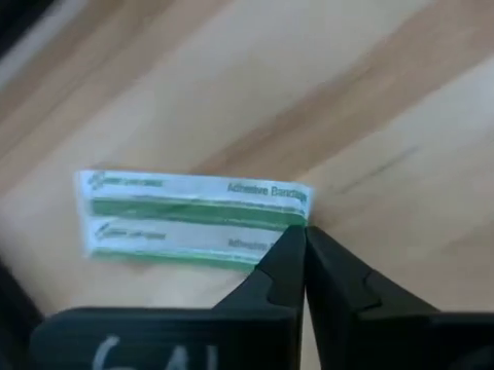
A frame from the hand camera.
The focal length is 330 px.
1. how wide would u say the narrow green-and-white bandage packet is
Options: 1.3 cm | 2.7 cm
2.7 cm
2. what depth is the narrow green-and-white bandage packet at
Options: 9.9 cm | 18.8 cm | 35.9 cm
9.9 cm
